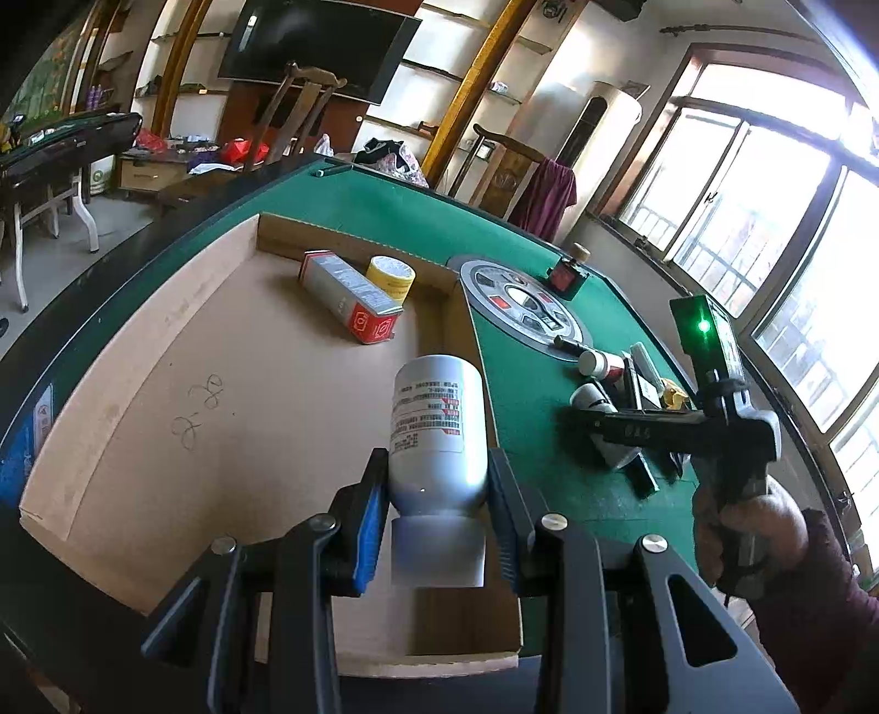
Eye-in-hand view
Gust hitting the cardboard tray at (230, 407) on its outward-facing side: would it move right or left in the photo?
Right
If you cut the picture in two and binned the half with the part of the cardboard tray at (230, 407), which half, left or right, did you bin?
Left
